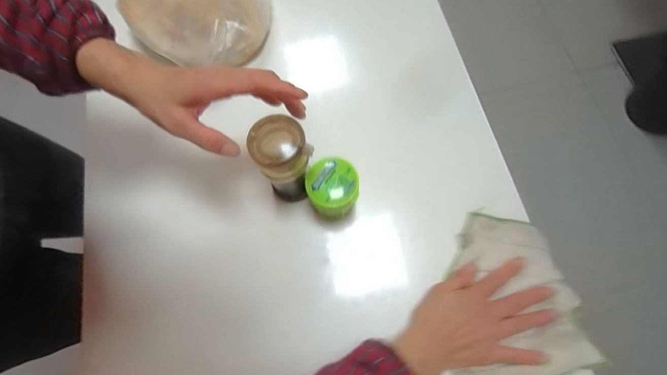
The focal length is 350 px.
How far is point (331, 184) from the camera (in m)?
0.412
